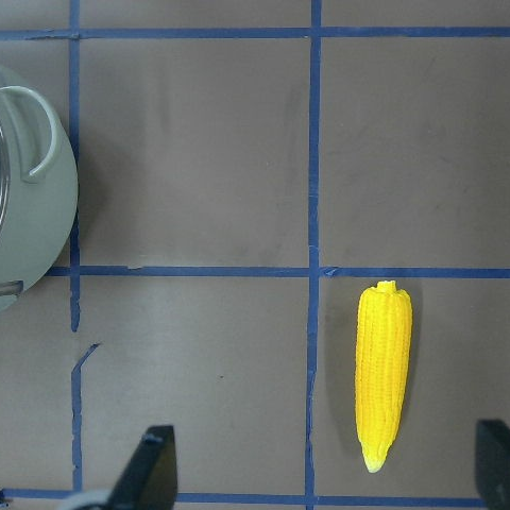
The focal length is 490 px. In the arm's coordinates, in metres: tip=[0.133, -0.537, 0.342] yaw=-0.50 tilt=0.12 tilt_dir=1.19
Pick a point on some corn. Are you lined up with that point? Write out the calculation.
Corn: pixel (384, 316)
Where the gripper would land: (306, 317)
Gap right in the picture ≈ 0.071 m
Gap up in the picture ≈ 0.006 m
Picture right, in the arm's axes = (cos(yaw), sin(yaw)) = (cos(-0.50), sin(-0.50)) = (0.878, -0.479)
Picture up, in the arm's axes = (-sin(yaw), cos(yaw)) = (0.479, 0.878)
Move = gap right × picture right + gap up × picture up = 0.071 × (0.878, -0.479) + 0.006 × (0.479, 0.878) = (0.065, -0.029) m
Target = tip + move = (0.133, -0.537) + (0.065, -0.029) = (0.198, -0.566) m
Distance to move = √(0.065² + (-0.029)²) = 0.071 m
Lined up (within 0.02 m)? 0.071 ≥ 0.02, so no
